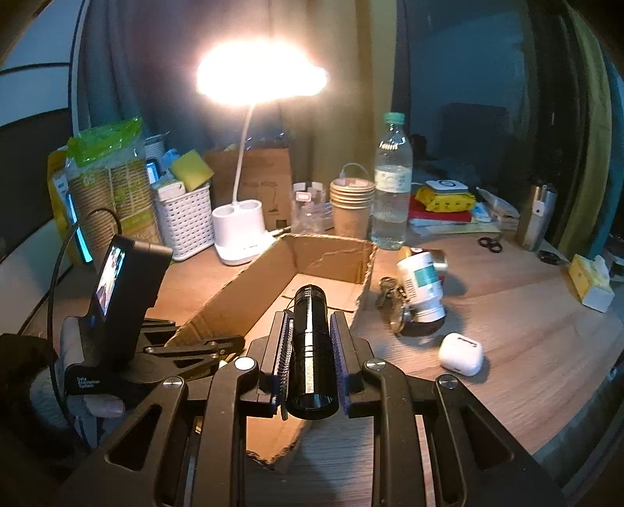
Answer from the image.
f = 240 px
how far pixel (497, 187) from pixel (156, 345)
I need it in centimeters.

about 94.0 cm

How far back from the lens is the white medicine bottle in centimeters?

about 23.6 cm

Between pixel (399, 88) and the white earbud case at (460, 353), how far is it in centimeters?

about 61.1 cm

Depth comparison between the lit white desk lamp and pixel (486, 394): which is farther?

the lit white desk lamp

Need to know if pixel (496, 289) is further from the camera than pixel (454, 383). (yes/no)

yes

